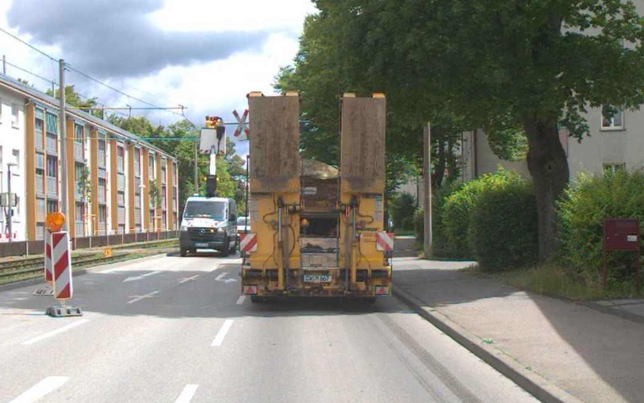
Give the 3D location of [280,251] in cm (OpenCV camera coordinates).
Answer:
(-67, 77, 1636)

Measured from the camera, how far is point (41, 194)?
62146 mm

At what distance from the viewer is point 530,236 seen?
23545mm

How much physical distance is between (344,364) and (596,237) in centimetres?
792

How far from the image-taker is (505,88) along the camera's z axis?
2143 centimetres

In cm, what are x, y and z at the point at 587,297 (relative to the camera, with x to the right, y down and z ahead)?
(435, 149, 1650)

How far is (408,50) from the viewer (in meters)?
20.1

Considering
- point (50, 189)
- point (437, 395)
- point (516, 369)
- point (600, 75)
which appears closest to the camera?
point (437, 395)

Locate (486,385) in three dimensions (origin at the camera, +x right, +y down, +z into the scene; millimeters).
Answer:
(1564, 1661, 9559)

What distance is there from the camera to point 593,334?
1219 centimetres

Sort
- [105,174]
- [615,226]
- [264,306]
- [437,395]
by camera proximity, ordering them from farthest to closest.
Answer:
[105,174] → [264,306] → [615,226] → [437,395]

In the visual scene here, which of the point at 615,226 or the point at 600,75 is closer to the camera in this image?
the point at 615,226

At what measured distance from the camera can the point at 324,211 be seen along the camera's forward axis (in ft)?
90.1

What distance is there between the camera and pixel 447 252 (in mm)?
34302

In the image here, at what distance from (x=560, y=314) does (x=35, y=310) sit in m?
8.77

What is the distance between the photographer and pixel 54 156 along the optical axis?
64.7m

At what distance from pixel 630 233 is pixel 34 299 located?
1100cm

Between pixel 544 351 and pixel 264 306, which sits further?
pixel 264 306

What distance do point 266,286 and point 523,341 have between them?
562cm

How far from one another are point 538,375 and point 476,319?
199 inches

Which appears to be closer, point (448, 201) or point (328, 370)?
point (328, 370)

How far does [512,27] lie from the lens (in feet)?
63.6

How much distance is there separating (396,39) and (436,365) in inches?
411
